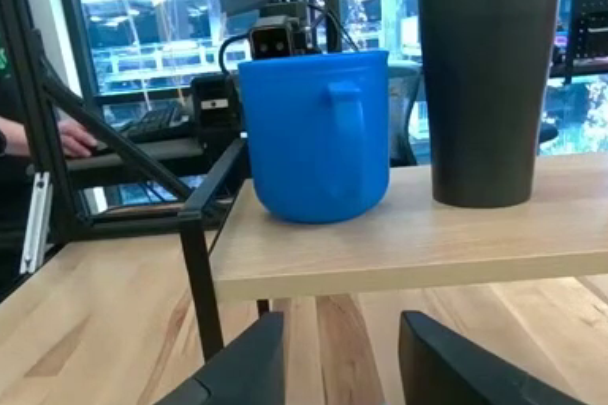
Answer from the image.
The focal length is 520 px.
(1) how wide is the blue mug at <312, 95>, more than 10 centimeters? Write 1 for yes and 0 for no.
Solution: 0
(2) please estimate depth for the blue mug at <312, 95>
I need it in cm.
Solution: The range from the camera to the blue mug at <312, 95> is 25.8 centimeters.
